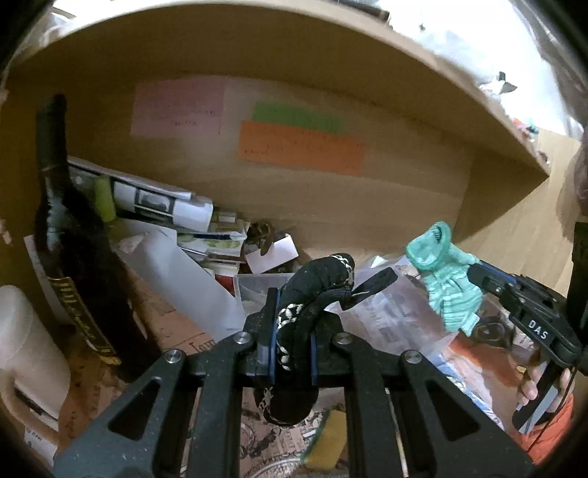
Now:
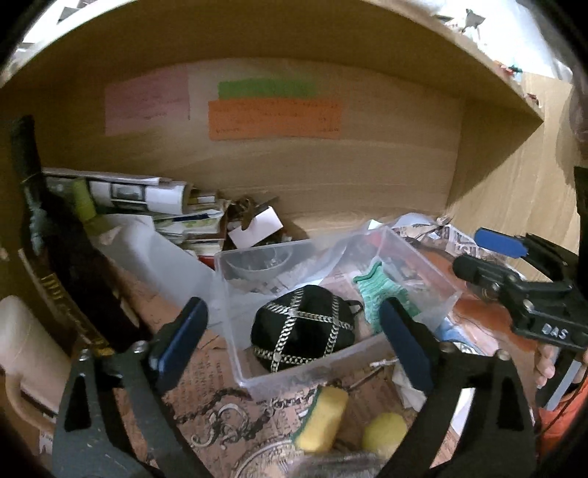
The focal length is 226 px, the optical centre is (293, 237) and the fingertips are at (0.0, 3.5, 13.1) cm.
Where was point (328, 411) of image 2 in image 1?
[334, 433]
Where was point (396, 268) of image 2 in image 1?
[396, 305]
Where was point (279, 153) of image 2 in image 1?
[302, 183]
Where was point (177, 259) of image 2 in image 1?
[196, 277]
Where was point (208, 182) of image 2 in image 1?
[229, 201]
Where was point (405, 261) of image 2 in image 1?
[404, 298]
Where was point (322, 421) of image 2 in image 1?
[329, 441]
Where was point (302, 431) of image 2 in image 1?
[310, 450]
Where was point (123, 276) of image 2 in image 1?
[140, 287]
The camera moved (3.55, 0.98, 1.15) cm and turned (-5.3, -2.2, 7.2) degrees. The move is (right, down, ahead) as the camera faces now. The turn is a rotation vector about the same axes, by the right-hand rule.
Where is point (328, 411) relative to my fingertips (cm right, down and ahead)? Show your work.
Match in image 1: (334, 433)
Lens distortion: too large to triangulate
Depth by eye ≈ 14.4 cm
Right of the camera ≈ 2.9 cm
Down from the camera ≈ 14.4 cm
Offset = (right, down, depth) − fingertips = (2.9, 14.4, 14.4) − (0.0, 3.5, 13.1) = (2.9, 10.9, 1.3) cm
Between the fingers? no
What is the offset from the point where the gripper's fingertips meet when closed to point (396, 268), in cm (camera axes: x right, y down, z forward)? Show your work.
Match in image 1: (396, 305)
Lens distortion: too large to triangulate
Depth by eye ≈ 31.8 cm
Right of the camera ≈ 15.7 cm
Down from the camera ≈ 4.8 cm
Offset = (right, down, depth) − fingertips = (15.7, 4.8, 31.8) − (0.0, 3.5, 13.1) = (15.7, 1.3, 18.7) cm
Between the fingers? no
